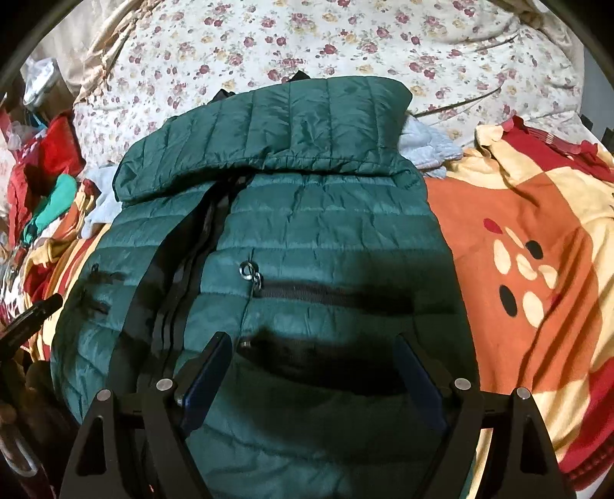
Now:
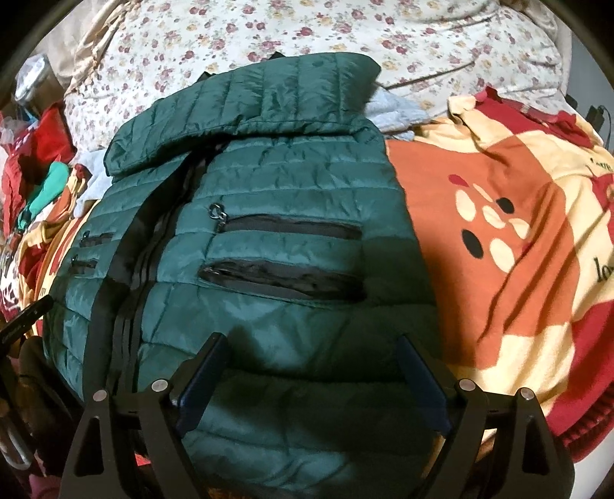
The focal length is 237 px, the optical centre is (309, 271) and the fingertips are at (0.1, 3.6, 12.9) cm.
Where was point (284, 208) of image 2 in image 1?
[329, 273]
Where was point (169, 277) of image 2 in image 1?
[200, 347]
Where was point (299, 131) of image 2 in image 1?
[334, 169]
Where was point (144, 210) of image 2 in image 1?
[161, 254]
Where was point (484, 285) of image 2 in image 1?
[518, 344]
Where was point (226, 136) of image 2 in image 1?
[251, 169]
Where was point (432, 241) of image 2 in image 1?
[474, 305]
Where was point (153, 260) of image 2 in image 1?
[177, 323]
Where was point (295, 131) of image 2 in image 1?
[330, 170]
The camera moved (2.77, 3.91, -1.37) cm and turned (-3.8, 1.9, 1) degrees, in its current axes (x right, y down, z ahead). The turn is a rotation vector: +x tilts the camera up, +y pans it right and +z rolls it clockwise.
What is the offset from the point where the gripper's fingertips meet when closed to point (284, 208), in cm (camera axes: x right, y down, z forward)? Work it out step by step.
In image 1: (329, 273)
Lens distortion: small
With the camera's turn undone = (329, 273) rotated by (3.8, -1.9, -1) degrees = (321, 257)
Shift in y = 257 - 208 = 49 px
Pixels from centre = 257 - 271 = -14 px
Depth = (focal length × move down - pixels from centre × move ahead) / shift = (237 × 3.91 - (-14) × (-1.37)) / 49 = (926.67 - 19.18) / 49 = 907.49 / 49 = 18.5 cm
Right of the camera ≈ -2.0 cm
Down from the camera ≈ -5.1 cm
Offset = (right, down, depth) - fingertips = (-2.0, -5.1, 18.5) - (0.1, 3.6, 12.9) = (-2.1, -8.7, 5.6) cm
Between the fingers? no
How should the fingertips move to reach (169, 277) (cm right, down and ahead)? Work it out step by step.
In image 1: (200, 347)
Lens distortion: too large to triangulate
Depth ≈ 15.8 cm
Right of the camera ≈ -10.6 cm
Down from the camera ≈ 0.5 cm
Offset = (right, down, depth) - fingertips = (-10.6, 0.5, 15.8) - (0.1, 3.6, 12.9) = (-10.7, -3.1, 2.9) cm
Between the fingers? no
